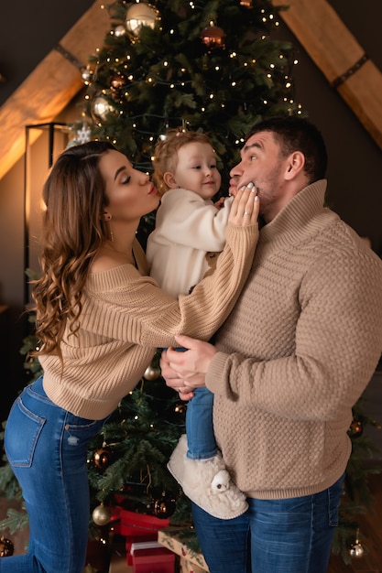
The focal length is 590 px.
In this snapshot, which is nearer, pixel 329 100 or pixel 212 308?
pixel 212 308

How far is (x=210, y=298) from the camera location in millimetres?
1474

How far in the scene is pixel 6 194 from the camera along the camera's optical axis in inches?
154

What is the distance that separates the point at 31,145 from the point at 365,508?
9.42ft

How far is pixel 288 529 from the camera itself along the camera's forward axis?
142 cm

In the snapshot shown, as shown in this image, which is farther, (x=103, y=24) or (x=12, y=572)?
(x=103, y=24)

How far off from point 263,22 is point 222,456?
1.84 m

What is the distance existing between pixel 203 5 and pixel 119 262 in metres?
1.39

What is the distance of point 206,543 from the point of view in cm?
159

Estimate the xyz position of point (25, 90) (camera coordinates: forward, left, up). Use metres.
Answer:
(3.54, 0.99, 1.17)

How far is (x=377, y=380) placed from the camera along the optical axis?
3951mm

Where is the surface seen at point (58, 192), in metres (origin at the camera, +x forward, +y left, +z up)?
(1.57, 0.35, 0.25)

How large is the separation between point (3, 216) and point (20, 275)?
402mm

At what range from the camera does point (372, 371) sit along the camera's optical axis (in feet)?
4.19

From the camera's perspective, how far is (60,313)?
5.10ft

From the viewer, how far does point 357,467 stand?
2.48 meters

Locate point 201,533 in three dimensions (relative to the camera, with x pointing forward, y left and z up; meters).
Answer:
(1.60, -0.03, -0.67)

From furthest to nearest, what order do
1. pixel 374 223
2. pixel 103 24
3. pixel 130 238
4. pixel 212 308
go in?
pixel 374 223 → pixel 103 24 → pixel 130 238 → pixel 212 308

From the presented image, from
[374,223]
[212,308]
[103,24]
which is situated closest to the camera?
[212,308]

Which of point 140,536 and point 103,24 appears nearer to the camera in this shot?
point 140,536

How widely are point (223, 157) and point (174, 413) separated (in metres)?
1.07

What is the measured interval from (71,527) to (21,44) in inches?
122

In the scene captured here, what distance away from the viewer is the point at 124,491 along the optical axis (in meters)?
2.48
